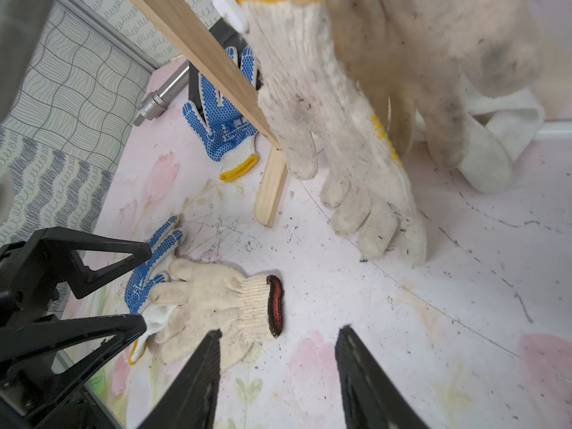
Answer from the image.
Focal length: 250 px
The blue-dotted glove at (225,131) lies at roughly 42 centimeters from the camera.
